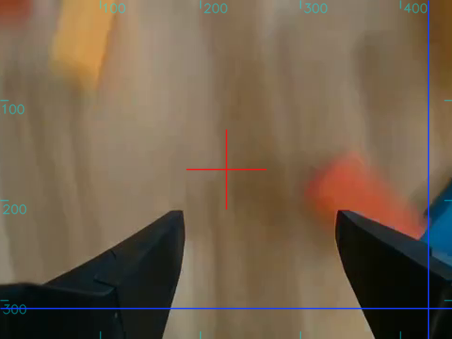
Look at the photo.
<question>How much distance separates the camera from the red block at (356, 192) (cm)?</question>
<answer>approximately 18.5cm</answer>
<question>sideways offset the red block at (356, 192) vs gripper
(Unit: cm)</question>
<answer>right by 6.3cm</answer>
